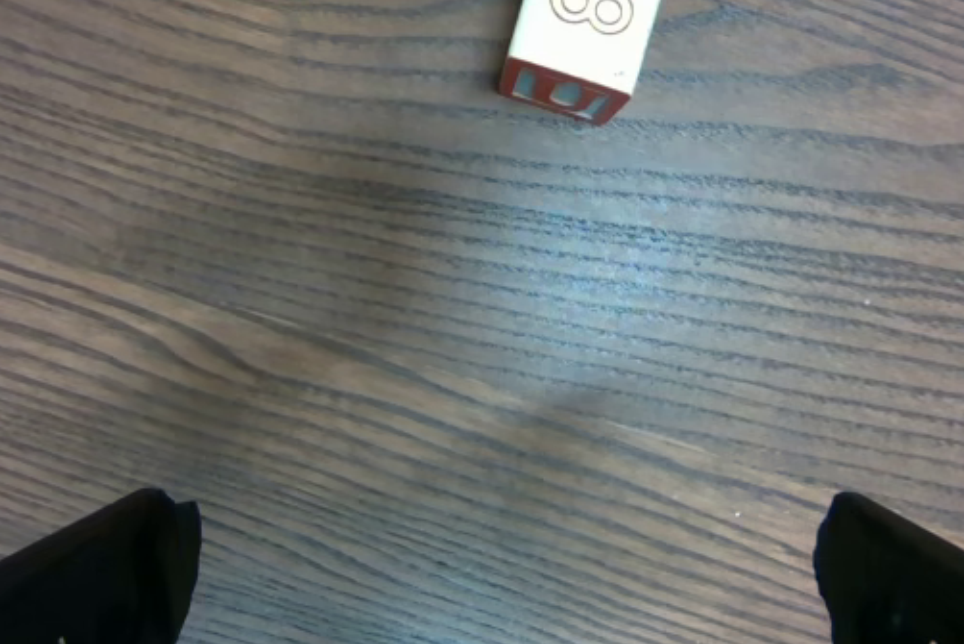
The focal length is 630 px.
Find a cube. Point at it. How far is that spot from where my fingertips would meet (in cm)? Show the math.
Where the fingertips would meet: at (478, 529), depth ≈ 9.5 cm
Cube: at (590, 4), depth ≈ 13.9 cm
Ahead = object depth - fingertip depth = 13.9 - 9.5 = 4.4 cm
Right of the fingertips ≈ 2.5 cm
Down from the fingertips ≈ -10.1 cm
Distance = sqrt(ahead^2 + right^2 + down^2) = sqrt(4.4^2 + 2.5^2 + (-10.1)^2) = 11.3 cm
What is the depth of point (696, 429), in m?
0.176
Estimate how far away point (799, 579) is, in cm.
17.9
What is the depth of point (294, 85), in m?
0.167
